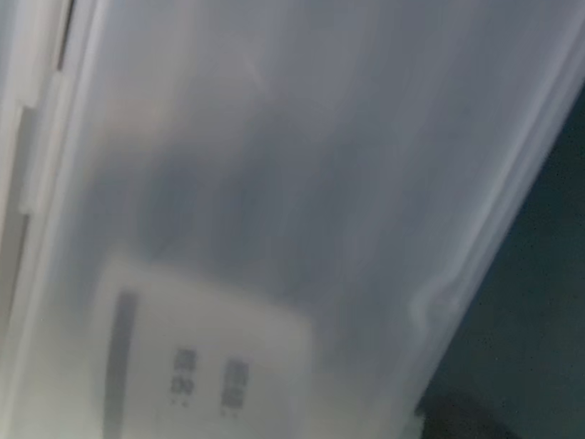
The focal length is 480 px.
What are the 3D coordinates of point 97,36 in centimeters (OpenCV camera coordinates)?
(-3.6, -3.2, 8.2)

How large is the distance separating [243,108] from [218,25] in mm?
14

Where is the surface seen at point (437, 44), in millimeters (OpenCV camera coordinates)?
(24, -28, 87)

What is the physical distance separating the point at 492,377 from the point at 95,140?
0.09 meters

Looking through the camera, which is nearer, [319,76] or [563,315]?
[319,76]

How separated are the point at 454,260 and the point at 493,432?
0.03m

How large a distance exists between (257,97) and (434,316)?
53mm

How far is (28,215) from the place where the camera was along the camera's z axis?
91 mm

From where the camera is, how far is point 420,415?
0.368 ft

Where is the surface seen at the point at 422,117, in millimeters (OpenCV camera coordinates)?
(22, -17, 91)

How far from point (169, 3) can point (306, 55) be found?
2.6 centimetres

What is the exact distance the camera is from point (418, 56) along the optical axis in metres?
0.09

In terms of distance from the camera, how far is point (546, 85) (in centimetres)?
9.2

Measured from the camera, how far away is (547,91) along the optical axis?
0.09m

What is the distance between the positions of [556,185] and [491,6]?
3.3 cm

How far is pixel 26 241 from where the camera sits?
9.2cm

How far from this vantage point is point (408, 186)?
95 millimetres

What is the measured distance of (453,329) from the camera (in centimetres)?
10.6

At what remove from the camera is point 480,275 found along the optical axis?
10.2cm
